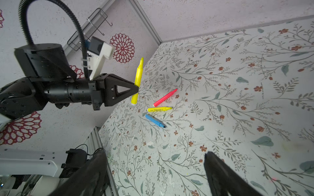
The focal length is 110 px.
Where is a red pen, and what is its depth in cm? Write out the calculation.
Location: (165, 98)
Edge pixels: (154, 106), (177, 89)
Size in pixels = sqrt((177 - 154)^2 + (106 - 89)^2) = 29 px
Physical size: about 11.8 cm
Depth = focal length * physical size / size in pixels = 110 * 11.8 / 29 = 44.8 cm
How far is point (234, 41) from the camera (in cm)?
40.4
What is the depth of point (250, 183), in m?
0.21
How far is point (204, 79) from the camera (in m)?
0.40
